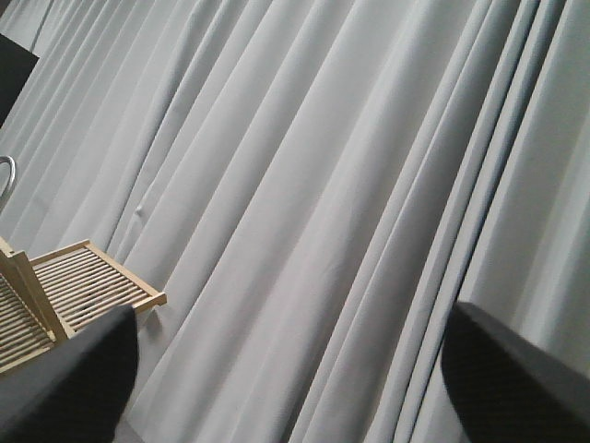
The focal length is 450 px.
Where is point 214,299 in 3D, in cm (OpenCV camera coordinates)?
(-17.2, 17.9, 92.3)

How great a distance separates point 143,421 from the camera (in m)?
0.93

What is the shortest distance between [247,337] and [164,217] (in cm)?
40.8

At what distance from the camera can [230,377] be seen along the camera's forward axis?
2.909 feet

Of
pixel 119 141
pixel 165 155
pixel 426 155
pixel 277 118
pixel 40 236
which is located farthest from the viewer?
pixel 40 236

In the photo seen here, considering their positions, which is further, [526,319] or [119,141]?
[119,141]

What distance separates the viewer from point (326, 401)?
0.70 m

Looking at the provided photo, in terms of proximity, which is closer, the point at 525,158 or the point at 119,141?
the point at 525,158

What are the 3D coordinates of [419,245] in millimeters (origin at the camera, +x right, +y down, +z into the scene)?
(197, 56, 733)

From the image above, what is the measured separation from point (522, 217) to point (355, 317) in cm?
28.9

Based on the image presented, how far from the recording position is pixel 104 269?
1145mm

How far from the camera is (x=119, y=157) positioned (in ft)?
4.63

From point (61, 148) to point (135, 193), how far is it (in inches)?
22.98

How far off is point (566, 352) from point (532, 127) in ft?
1.01

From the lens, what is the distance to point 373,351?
2.356ft

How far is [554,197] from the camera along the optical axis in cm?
65.2

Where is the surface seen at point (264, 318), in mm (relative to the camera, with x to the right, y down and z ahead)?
(-68, 211, 891)

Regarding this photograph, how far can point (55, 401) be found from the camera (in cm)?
7.7

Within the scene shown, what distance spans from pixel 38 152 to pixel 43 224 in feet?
1.28

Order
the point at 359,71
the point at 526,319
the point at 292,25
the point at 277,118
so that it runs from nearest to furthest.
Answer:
the point at 526,319 < the point at 359,71 < the point at 277,118 < the point at 292,25

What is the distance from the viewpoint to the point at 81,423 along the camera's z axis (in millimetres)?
87

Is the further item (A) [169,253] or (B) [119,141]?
(B) [119,141]

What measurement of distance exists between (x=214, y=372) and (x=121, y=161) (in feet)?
2.60
